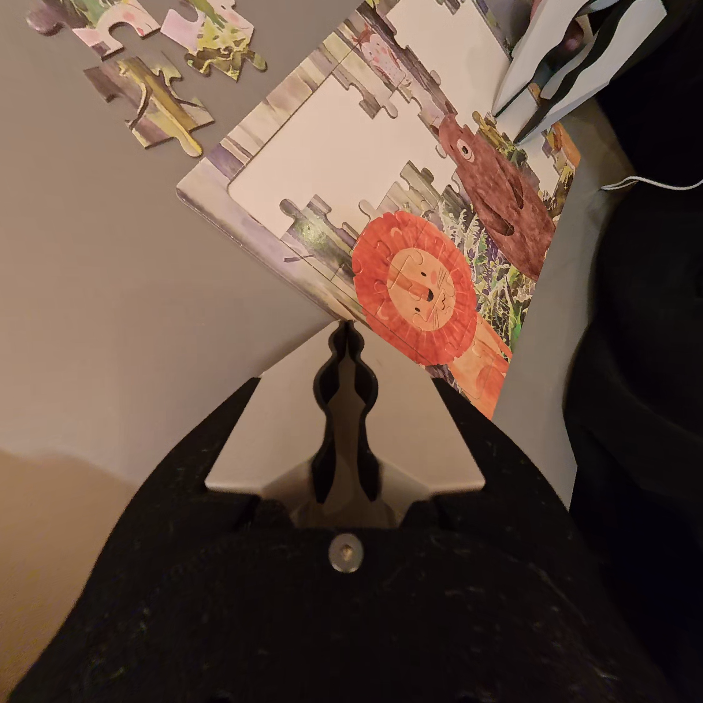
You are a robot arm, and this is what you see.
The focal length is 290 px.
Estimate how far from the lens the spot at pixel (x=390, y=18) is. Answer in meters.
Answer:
0.190
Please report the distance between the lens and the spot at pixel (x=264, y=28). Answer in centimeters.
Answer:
14.9
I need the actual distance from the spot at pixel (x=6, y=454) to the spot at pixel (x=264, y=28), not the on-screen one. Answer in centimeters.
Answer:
21.5
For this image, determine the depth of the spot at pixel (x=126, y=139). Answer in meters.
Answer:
0.117
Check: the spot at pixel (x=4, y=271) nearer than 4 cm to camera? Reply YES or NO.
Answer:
NO.
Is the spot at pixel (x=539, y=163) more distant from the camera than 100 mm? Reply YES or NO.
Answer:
YES.
